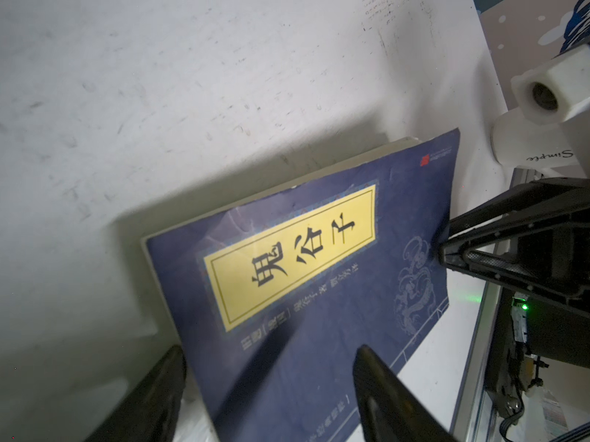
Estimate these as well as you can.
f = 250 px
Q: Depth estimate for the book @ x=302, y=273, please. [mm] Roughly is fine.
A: 104
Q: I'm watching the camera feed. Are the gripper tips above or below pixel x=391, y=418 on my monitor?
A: above
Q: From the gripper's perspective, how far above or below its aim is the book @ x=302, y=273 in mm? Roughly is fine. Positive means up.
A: +21
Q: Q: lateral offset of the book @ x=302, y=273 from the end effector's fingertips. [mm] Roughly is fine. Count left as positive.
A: -16
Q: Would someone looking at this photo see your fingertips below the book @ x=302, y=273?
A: yes
